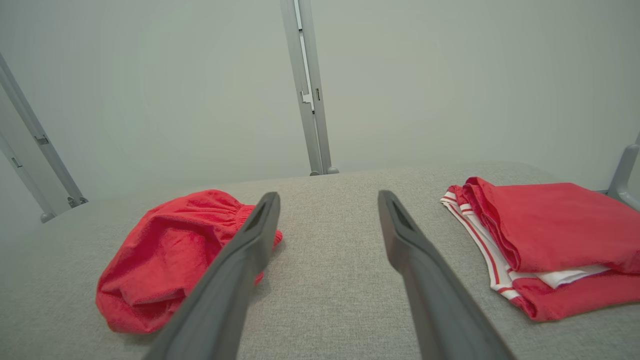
Prompt: Tell me the distance from the camera to the spot at x=467, y=233. (in millimetres) Answer in JSON.
Response: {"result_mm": 296}

Prompt: Which sits closer to the camera, the spot at x=74, y=306 or the spot at x=255, y=221, in this frame? Answer in JSON.
Response: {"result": "spot at x=255, y=221"}

Prompt: How far away from the viewer does the spot at x=441, y=278 sit? (in millimetres) Answer in JSON.
Response: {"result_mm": 68}

Prompt: From where this photo was taken, how far away is the spot at x=499, y=98? (in millimetres) Answer in JSON.
Response: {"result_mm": 708}

Prompt: Which is further into the scene, the spot at x=394, y=175 or the spot at x=532, y=250? Answer in JSON.
Response: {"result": "spot at x=394, y=175"}

Prompt: Any idea how far the spot at x=394, y=175 is from the spot at x=255, y=221? (in millimetres) Answer in JSON.
Response: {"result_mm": 408}

